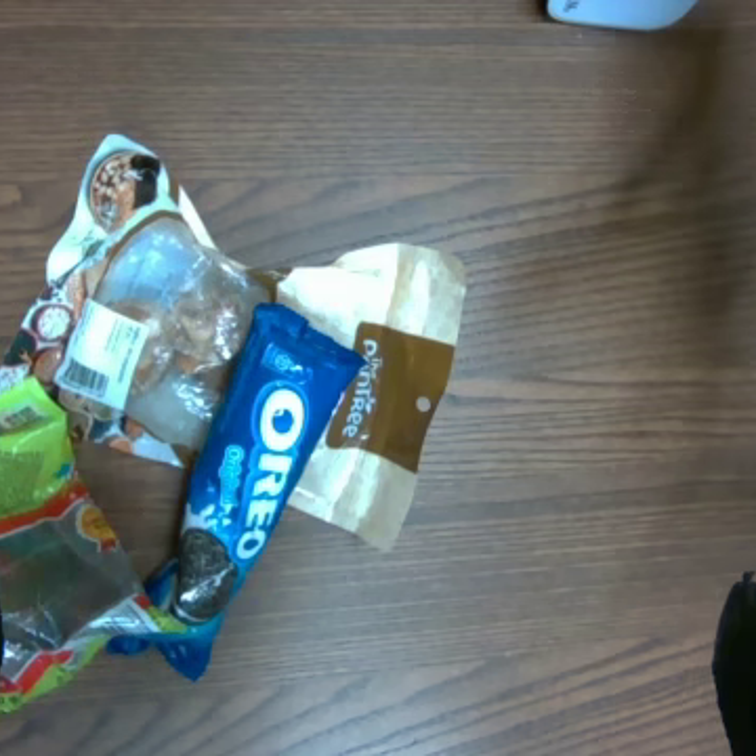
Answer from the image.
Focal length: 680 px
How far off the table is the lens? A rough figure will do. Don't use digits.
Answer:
Thirty-nine centimetres
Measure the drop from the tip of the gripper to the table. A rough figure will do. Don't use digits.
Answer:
Twenty-nine centimetres
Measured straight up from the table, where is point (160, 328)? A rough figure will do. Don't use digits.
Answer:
Five centimetres
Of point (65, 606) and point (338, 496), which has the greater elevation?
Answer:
Point (65, 606)
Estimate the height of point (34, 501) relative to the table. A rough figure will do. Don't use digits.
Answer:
Three centimetres
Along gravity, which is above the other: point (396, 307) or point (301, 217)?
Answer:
Point (396, 307)
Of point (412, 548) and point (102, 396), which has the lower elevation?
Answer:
Point (412, 548)
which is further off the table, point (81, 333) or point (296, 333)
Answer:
Point (296, 333)
